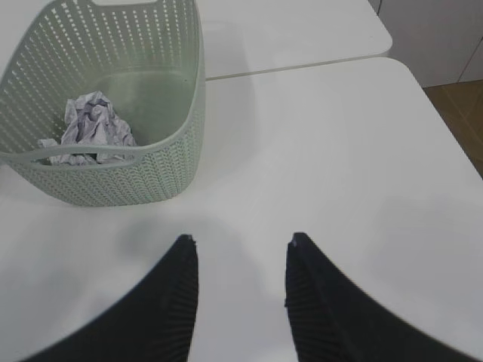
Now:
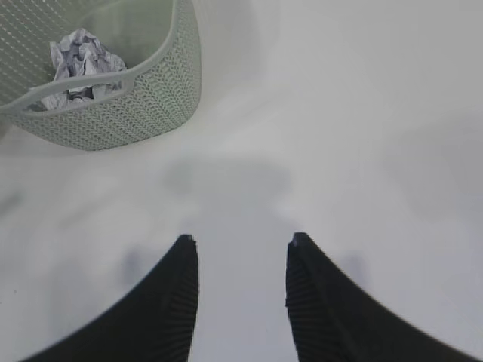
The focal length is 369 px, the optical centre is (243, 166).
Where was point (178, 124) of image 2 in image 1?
[169, 196]
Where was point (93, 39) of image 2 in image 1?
[107, 103]
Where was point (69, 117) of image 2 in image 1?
[71, 175]
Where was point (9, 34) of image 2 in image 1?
[30, 83]
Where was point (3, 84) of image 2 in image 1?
[13, 128]
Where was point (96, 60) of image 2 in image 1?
[107, 125]
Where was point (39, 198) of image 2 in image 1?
[12, 243]
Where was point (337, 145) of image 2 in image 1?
hidden
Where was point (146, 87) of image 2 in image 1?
[152, 163]
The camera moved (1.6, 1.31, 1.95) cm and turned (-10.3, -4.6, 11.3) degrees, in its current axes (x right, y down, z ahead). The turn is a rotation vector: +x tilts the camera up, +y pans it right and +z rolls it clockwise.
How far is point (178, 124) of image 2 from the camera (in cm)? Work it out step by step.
In image 1: (169, 196)
Lens distortion: small
Without the rotation = (169, 196) rotated by (10.3, 4.6, -11.3) degrees = (200, 141)
Parallax in x = 200 − 178 = 22 px
Pixels from centre = 200 − 243 = -43 px
Depth = (focal length × move right − pixels from centre × move ahead) / parallax = (369 × 1.6 − (-43) × 1.95) / 22 = (590.4 − (-83.85)) / 22 = 674.25 / 22 = 30.6 cm
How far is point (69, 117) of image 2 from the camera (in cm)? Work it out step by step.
In image 1: (71, 175)
Lens distortion: small
Without the rotation = (71, 175) rotated by (10.3, 4.6, -11.3) degrees = (104, 139)
Parallax in x = 104 − 69 = 35 px
Pixels from centre = 104 − 243 = -139 px
Depth = (focal length × move right − pixels from centre × move ahead) / parallax = (369 × 1.6 − (-139) × 1.95) / 35 = (590.4 − (-271.05)) / 35 = 861.45 / 35 = 24.6 cm
